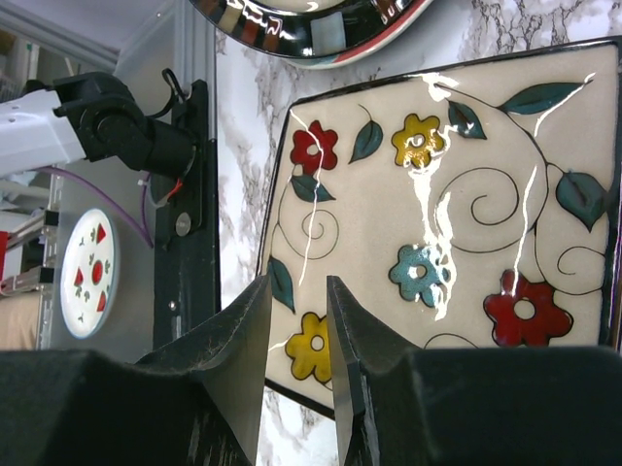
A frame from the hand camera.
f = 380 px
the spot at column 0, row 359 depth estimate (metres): 0.034
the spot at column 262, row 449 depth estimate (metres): 0.350
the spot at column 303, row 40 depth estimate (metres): 0.306
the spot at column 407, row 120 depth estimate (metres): 0.235
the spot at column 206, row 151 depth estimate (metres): 0.468
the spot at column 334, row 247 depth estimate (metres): 0.260
